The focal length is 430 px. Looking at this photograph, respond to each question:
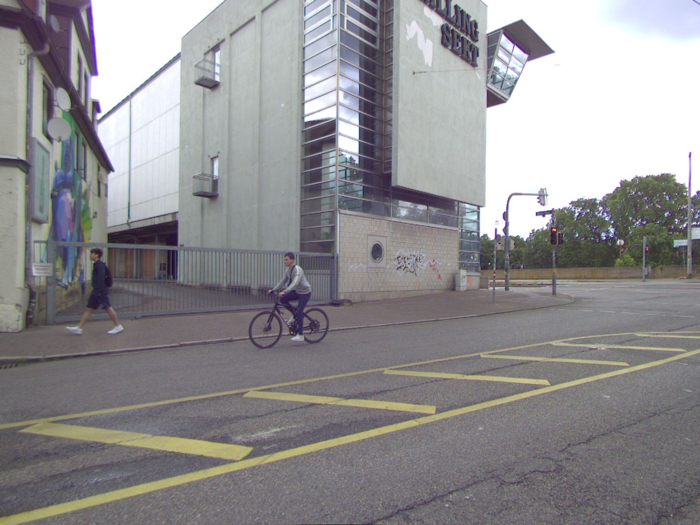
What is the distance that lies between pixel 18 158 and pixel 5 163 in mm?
288

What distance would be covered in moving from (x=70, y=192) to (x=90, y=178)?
480 cm

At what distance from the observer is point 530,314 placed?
12.9 m

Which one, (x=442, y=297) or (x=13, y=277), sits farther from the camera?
(x=442, y=297)

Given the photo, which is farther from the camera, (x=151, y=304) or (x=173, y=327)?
(x=151, y=304)

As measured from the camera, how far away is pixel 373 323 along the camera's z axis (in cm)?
1176

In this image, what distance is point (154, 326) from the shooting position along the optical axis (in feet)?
33.3

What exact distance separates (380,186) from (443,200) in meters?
5.27

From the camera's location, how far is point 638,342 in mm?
8175

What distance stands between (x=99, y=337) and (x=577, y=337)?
9.82m

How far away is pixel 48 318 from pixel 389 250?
13.5 meters

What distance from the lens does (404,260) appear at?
20950 millimetres

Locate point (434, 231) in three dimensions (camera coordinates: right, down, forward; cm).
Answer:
(445, -159, 2288)

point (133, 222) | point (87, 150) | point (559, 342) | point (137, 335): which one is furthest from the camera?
point (133, 222)

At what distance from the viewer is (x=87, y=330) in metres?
9.35

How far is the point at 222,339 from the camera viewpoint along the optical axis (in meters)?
9.15

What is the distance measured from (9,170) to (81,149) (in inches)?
364

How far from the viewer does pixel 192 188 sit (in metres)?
25.9

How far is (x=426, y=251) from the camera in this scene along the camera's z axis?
22.2 meters

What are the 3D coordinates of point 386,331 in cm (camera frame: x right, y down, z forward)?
(85, 153, 993)

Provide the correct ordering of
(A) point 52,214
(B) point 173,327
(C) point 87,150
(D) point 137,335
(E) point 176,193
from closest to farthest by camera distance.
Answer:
(D) point 137,335 → (B) point 173,327 → (A) point 52,214 → (C) point 87,150 → (E) point 176,193

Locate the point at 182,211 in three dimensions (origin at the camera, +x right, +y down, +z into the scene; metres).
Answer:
(-10.52, -3.10, 26.77)
